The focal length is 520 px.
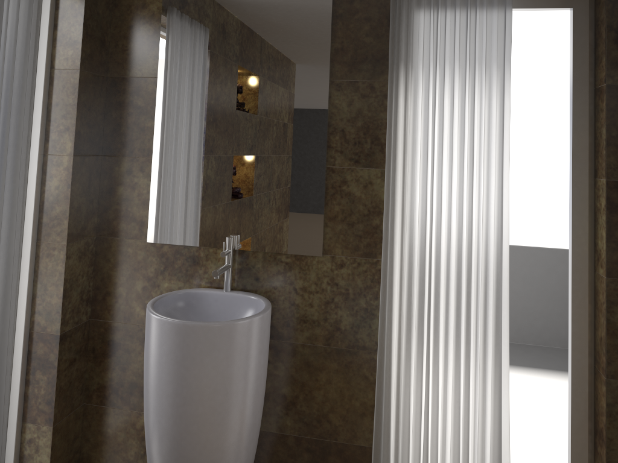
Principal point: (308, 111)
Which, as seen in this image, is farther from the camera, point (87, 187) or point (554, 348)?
point (554, 348)

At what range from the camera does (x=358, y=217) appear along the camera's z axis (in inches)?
82.5

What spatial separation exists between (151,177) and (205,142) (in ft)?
0.95

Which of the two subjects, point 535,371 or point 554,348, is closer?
point 535,371

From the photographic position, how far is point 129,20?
7.76ft

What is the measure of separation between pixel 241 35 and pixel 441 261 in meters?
1.24

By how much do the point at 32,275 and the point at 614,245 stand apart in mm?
2259

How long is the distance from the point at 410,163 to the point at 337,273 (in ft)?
1.74

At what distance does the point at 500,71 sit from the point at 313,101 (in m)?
0.74

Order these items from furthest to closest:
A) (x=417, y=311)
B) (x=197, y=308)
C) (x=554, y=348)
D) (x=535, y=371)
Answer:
(x=554, y=348) > (x=535, y=371) > (x=197, y=308) > (x=417, y=311)

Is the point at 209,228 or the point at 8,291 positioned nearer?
the point at 8,291

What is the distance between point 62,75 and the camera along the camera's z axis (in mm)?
2178

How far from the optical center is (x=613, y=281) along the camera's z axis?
1901 millimetres

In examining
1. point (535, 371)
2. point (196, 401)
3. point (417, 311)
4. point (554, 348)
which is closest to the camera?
point (196, 401)

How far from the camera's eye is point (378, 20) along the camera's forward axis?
7.03ft

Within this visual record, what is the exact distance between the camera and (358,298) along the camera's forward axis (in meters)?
2.07

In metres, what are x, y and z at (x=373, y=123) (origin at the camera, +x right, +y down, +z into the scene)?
(0.26, 0.05, 2.11)

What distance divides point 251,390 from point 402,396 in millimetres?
582

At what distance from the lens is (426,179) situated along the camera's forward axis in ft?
6.62

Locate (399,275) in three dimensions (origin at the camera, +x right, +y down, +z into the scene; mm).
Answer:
(351, 635, 2014)

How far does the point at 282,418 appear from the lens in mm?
2089

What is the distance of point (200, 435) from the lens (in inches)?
67.7

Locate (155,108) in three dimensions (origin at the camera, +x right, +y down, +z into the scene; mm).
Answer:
(-679, -15, 2304)
